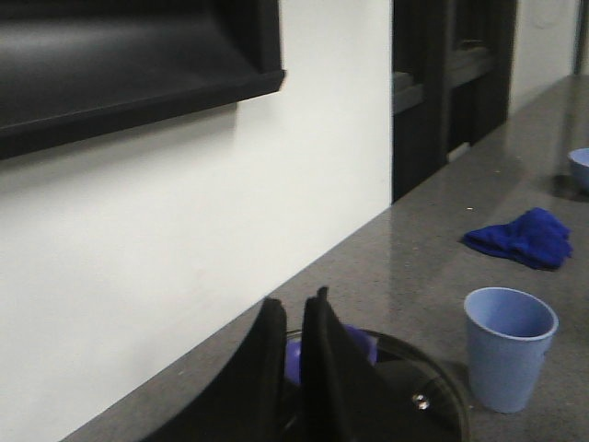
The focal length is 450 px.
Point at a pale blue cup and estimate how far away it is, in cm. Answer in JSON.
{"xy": [509, 348], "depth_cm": 42.2}
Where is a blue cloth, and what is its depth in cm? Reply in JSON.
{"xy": [521, 238], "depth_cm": 73.7}
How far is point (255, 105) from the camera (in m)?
0.572
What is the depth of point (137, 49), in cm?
38.6
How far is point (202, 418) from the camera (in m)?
0.069
